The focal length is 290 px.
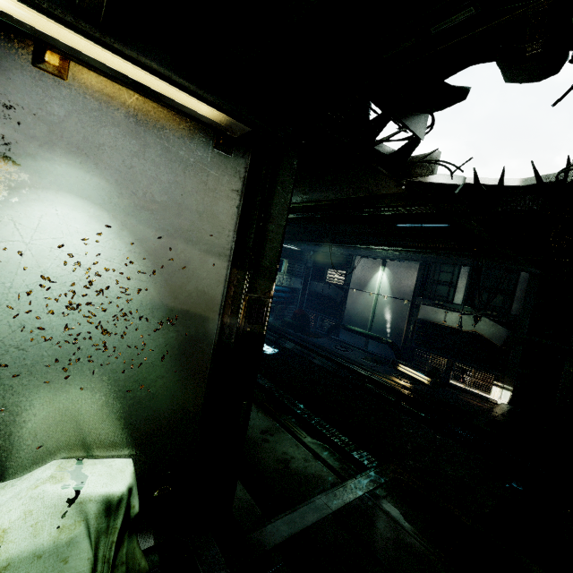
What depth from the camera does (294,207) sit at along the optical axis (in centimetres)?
632

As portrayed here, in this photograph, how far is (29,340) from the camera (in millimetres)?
1545

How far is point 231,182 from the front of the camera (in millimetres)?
2219

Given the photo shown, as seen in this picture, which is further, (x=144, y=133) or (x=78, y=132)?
(x=144, y=133)

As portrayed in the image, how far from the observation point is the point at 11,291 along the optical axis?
1.55m

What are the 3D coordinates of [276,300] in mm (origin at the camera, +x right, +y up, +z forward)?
(-592, -798, 16484)

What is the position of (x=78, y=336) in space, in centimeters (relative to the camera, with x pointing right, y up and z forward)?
(-122, -29, 167)

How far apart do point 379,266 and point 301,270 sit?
502 cm

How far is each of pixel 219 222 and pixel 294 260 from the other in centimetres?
1485

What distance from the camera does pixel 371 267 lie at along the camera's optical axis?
45.8 ft

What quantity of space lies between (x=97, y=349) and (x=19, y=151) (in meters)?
1.14

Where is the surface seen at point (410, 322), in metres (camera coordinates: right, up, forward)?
(5.26, -1.54, 12.15)

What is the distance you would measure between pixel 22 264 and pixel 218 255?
1.14 metres

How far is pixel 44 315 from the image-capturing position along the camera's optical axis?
165 cm

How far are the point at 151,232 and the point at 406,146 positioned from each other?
10.1 feet

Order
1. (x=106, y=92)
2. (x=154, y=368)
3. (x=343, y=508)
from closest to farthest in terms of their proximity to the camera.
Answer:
(x=106, y=92)
(x=154, y=368)
(x=343, y=508)

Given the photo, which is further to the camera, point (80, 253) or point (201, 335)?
point (201, 335)

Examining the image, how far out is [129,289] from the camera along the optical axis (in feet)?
6.24

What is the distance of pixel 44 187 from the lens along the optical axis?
1562 mm

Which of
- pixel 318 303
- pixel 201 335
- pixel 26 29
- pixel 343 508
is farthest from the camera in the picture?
pixel 318 303

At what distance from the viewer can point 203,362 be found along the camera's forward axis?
2322 mm

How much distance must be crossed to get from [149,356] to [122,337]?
30cm

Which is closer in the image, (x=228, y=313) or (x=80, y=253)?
(x=80, y=253)
